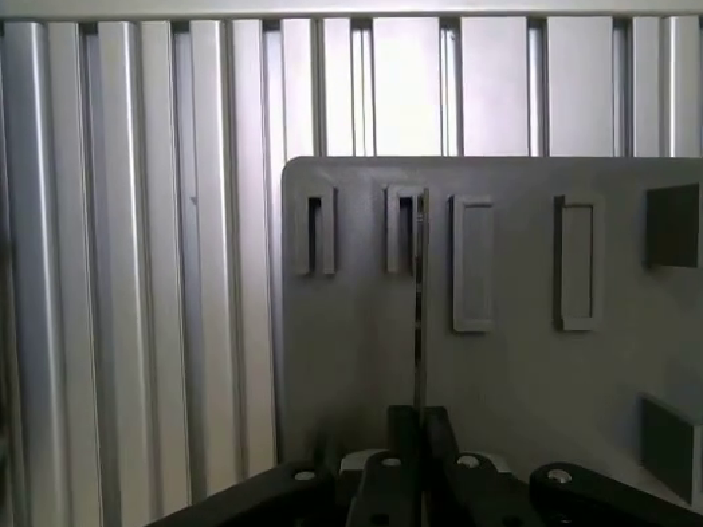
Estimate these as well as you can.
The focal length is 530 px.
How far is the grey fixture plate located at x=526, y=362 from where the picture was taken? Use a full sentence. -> From where the picture was taken, the grey fixture plate located at x=526, y=362 is about 231 millimeters away.
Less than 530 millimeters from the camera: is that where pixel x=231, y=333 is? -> yep
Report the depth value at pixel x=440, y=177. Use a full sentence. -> Pixel x=440, y=177 sits 228 millimeters from the camera.
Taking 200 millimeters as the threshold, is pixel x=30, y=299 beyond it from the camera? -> yep
